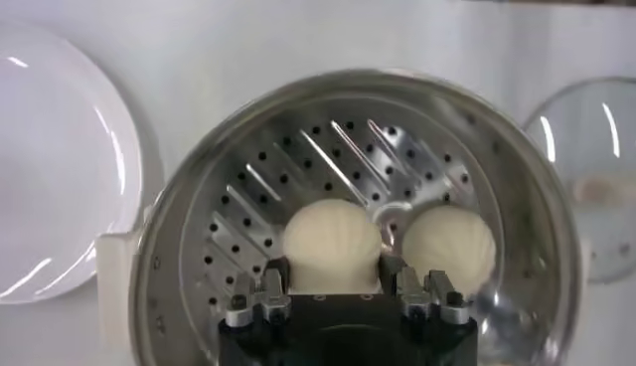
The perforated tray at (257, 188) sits 26.4 cm from the camera.
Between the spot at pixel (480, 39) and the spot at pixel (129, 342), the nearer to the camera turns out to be the spot at pixel (129, 342).
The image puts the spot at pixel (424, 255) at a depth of 26.1 cm.
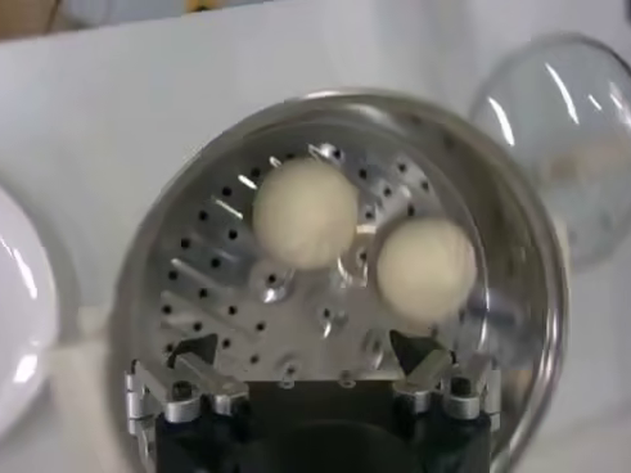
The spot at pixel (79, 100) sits 38.6 cm from the camera.
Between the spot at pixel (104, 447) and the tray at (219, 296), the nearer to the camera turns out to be the spot at pixel (104, 447).
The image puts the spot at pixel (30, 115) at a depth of 37.5 cm.
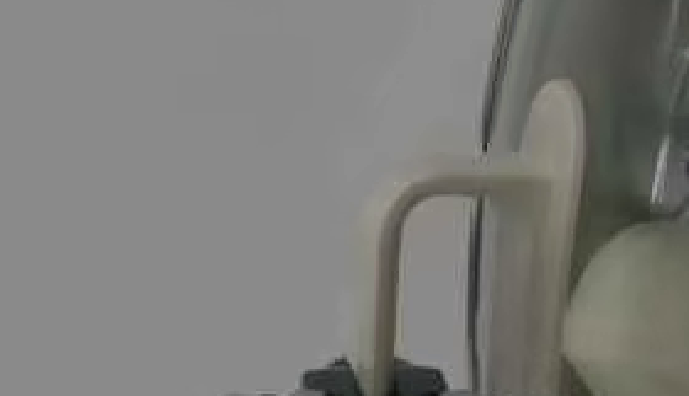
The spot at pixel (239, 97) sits 46.8 cm from the camera.
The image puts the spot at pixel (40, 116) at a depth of 45.9 cm.
